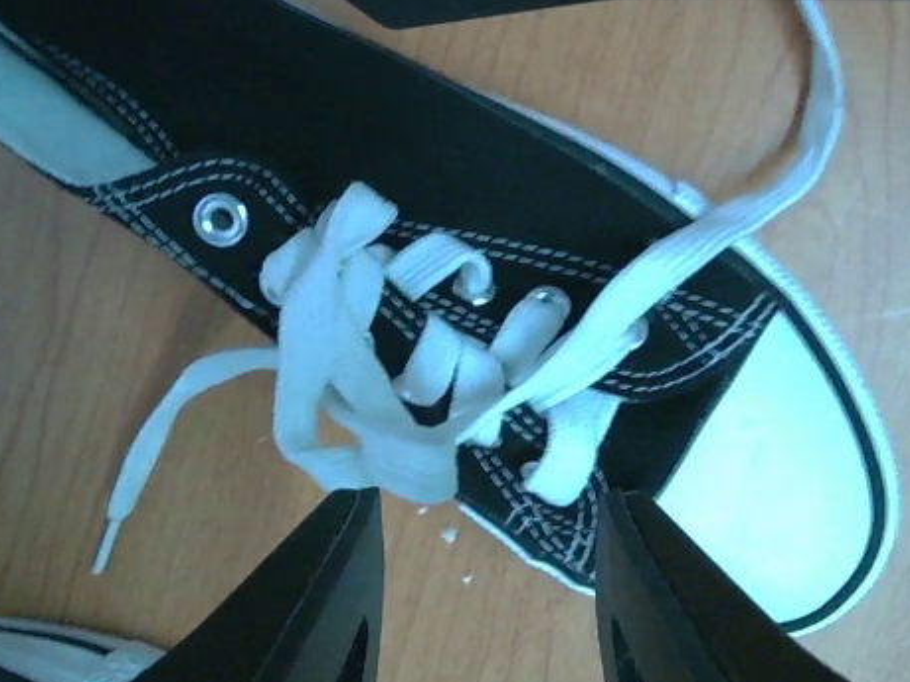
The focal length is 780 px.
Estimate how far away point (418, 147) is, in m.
0.173
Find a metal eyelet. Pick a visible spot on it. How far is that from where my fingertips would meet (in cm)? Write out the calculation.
Where the fingertips would meet: pixel (491, 535), depth: about 9.5 cm
Metal eyelet: pixel (222, 214), depth: about 14.5 cm
Forward = object depth - fingertip depth = 14.5 - 9.5 = 5.0 cm
Right of the fingertips: about -5.0 cm
Down from the fingertips: about -4.2 cm
Straight-line distance = sqrt(forward^2 + right^2 + down^2) = sqrt(5.0^2 + (-5.0)^2 + (-4.2)^2) = 8.2 cm
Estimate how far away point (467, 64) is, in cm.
20.0
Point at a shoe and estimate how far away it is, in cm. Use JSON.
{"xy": [535, 327], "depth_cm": 15.6}
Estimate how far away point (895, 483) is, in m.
0.166
